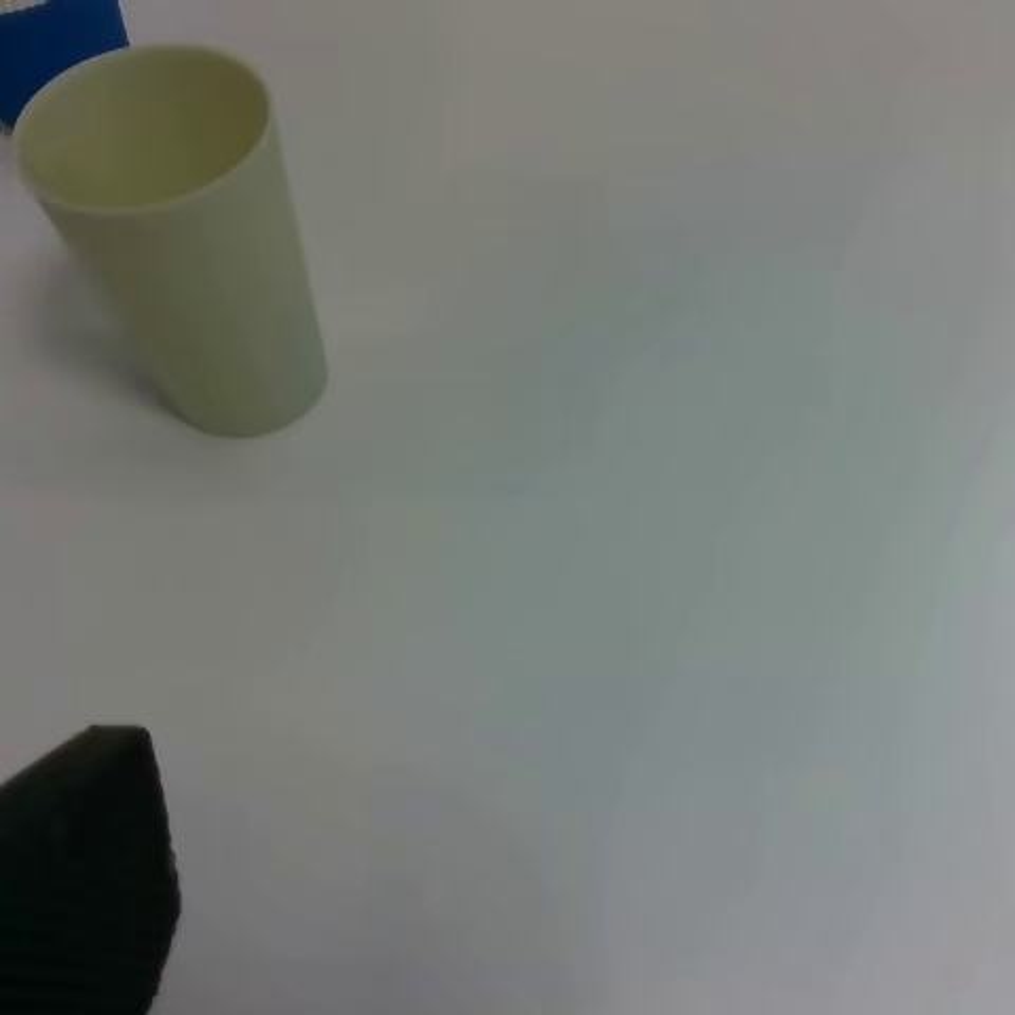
Length of the pale green cup at (180,242)? Use inches. Answer in JSON.
Answer: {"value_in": 5.1}
Does the pale green cup at (180,242) measure less than 1 inch from side to side? Answer in JSON.
Answer: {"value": false}
Need depth of the paper cup at (216,286) from the camera. Use inches. Answer in JSON.
Answer: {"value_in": 15.3}
